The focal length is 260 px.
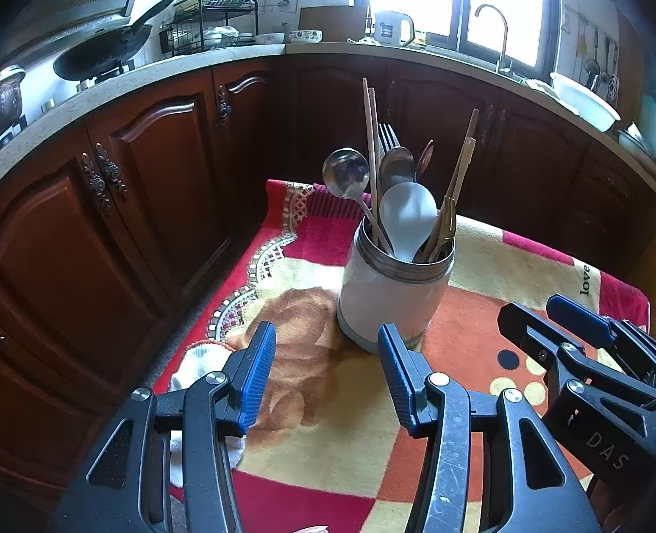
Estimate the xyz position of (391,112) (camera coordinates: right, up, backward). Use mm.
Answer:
(236, 566, -825)

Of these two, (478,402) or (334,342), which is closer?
(478,402)

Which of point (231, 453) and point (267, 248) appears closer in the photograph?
point (231, 453)

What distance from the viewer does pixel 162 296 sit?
669 mm

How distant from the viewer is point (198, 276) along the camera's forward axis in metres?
0.815

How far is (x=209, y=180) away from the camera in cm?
72.4

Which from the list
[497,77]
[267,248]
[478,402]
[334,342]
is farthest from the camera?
[497,77]

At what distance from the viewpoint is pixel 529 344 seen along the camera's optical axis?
93mm

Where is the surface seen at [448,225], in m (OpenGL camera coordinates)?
(0.103, 0.036, -0.207)

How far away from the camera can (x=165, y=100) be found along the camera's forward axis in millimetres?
445

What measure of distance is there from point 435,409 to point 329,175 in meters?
0.177

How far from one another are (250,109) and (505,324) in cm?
95.3

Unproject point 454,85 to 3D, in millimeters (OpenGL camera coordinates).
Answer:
(432, 614, -653)

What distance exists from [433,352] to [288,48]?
1082 mm

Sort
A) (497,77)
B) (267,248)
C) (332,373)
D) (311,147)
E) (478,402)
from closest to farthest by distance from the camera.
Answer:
(478,402) < (332,373) < (267,248) < (497,77) < (311,147)

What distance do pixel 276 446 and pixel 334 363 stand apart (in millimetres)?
104

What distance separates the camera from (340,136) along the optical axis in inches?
38.27

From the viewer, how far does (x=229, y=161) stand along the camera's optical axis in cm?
78.3

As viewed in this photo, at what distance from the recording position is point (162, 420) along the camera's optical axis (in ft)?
0.201

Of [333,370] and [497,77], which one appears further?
[497,77]

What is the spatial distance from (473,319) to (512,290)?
89 mm

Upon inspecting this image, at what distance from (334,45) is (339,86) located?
0.553 feet

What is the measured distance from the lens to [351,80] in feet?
2.561
